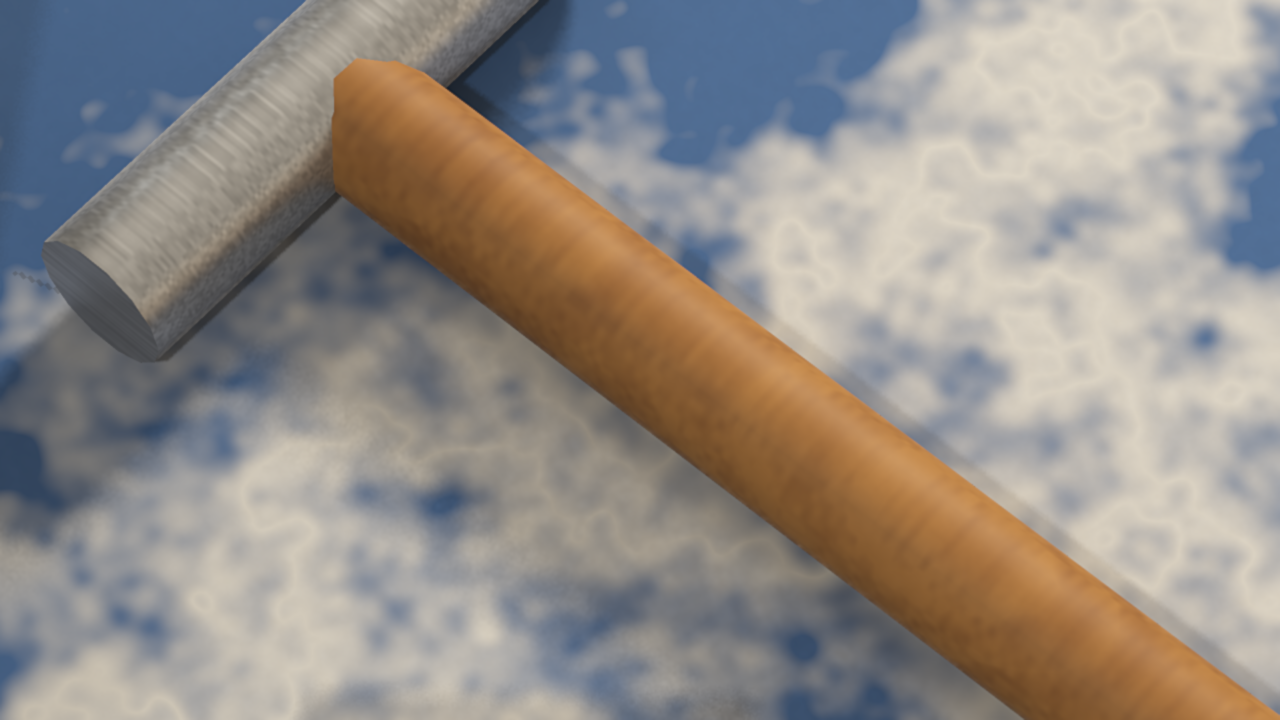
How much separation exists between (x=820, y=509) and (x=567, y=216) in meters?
0.07

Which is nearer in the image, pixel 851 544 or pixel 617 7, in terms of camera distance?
pixel 851 544

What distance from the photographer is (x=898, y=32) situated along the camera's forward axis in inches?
36.69

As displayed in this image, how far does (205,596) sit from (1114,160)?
6.83 inches

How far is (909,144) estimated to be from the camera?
921 mm

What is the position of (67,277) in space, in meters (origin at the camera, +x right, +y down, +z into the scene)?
(-0.095, -0.014, 0.893)

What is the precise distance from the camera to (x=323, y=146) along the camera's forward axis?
0.90 metres

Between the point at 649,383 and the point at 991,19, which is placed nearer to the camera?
the point at 649,383

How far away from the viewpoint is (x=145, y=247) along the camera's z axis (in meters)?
0.88

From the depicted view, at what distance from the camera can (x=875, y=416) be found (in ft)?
2.86

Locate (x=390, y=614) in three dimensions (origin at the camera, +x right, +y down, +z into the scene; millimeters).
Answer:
(-41, 41, 876)

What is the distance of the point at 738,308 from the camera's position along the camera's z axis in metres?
0.91

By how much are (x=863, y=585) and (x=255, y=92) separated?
0.434ft

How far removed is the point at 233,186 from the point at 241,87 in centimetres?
1.9

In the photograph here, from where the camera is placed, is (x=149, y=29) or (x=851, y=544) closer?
(x=851, y=544)

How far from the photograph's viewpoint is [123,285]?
87.8 cm

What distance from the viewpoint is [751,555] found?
88.1 cm

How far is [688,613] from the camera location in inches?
34.49

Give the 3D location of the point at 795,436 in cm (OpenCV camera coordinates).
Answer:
(2.5, 1.2, 86.4)

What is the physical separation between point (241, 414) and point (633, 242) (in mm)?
72

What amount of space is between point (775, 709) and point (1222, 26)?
0.503 feet
